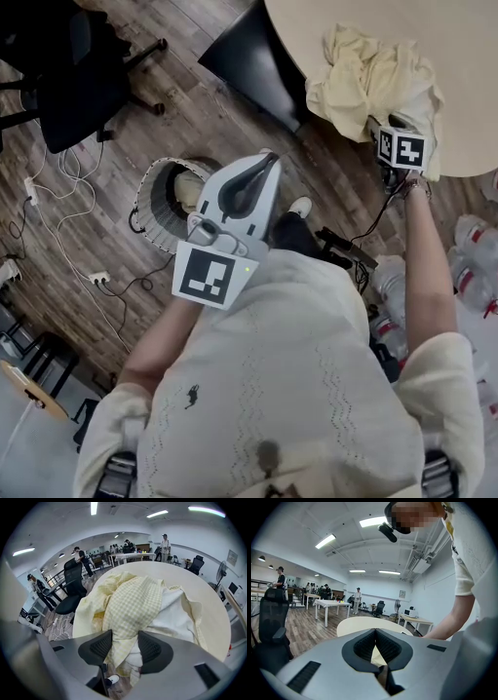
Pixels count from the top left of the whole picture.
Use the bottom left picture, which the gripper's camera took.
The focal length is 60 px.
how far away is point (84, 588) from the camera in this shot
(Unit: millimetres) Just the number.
1010
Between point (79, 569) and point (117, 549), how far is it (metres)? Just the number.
6.089
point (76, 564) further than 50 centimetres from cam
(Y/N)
Y
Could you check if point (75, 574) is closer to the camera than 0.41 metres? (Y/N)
N
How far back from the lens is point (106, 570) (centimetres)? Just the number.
340.6
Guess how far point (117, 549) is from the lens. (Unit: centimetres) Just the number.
465.1
